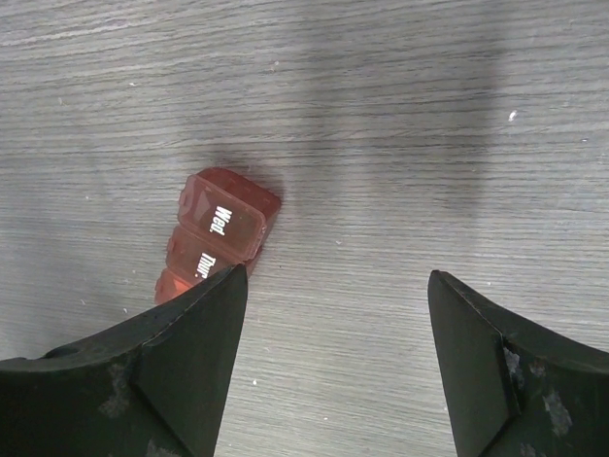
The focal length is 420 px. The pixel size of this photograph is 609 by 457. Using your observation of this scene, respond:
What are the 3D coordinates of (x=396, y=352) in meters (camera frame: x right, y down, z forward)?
(0.048, 0.065, 0.215)

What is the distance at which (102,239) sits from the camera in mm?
256

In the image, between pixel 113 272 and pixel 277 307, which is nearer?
pixel 277 307

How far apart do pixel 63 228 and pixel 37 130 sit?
0.06m

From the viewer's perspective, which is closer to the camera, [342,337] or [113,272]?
[342,337]

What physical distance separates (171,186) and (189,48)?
0.07 metres

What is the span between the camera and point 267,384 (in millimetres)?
264

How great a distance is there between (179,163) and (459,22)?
0.14m

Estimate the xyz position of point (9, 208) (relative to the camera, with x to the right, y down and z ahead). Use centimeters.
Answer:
(-18.1, -1.2, 27.4)

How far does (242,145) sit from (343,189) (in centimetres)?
5.0

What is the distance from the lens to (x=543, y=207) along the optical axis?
0.512 feet

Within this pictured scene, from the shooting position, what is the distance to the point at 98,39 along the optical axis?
19.6cm

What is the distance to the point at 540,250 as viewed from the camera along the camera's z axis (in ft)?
0.54

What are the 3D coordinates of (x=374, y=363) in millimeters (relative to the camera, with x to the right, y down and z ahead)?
(38, 73, 224)

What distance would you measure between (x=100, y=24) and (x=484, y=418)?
211mm

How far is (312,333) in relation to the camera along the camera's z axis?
0.756 ft

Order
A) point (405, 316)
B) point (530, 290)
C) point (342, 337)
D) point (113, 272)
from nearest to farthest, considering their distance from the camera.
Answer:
point (530, 290) → point (405, 316) → point (342, 337) → point (113, 272)

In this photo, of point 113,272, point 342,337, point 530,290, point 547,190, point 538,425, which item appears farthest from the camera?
point 113,272

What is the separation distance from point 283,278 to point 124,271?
0.11 meters

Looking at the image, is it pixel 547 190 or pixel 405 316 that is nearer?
pixel 547 190

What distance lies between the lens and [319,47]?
0.16 meters

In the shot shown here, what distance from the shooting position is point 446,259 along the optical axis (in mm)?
181

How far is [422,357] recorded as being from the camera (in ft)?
0.69
